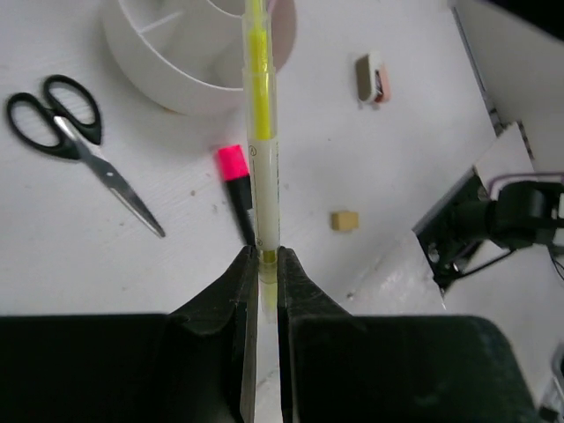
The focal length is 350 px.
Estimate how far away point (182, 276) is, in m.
0.327
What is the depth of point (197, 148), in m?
0.340
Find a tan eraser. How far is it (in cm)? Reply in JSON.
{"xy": [344, 220], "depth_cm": 42.2}
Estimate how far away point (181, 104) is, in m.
0.297
